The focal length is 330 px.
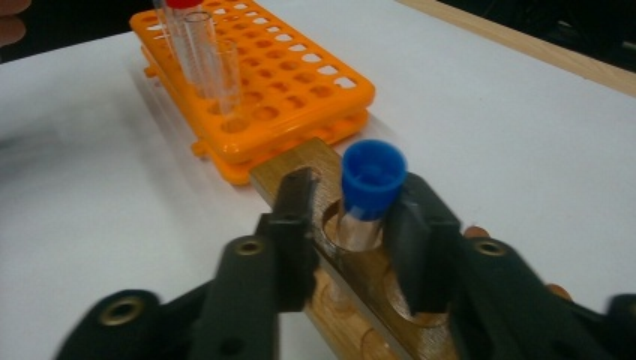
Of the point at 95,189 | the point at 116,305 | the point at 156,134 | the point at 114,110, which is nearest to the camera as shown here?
the point at 116,305

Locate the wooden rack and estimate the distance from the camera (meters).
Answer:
(311,155), 0.136 meters

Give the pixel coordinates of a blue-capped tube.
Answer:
(372, 176)

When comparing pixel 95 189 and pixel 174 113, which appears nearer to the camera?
pixel 95 189

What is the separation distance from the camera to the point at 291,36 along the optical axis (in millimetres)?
299

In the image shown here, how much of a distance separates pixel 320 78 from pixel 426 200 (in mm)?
187

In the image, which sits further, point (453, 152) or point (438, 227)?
point (453, 152)

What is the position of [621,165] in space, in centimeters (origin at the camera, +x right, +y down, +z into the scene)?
(23.3, -1.1, 24.8)

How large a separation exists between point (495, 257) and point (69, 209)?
0.866 feet

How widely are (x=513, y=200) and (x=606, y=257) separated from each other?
0.193ft

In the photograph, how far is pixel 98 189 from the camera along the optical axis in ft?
0.78

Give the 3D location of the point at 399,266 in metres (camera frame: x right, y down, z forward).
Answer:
(0.020, 0.021, 0.080)

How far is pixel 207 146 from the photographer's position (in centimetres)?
23.5

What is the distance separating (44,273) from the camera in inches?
7.65

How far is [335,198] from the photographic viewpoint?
105mm

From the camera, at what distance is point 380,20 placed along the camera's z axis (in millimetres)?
429

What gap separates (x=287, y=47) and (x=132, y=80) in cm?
17.4

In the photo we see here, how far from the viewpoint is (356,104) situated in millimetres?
233

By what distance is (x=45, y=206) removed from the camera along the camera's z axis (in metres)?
0.23
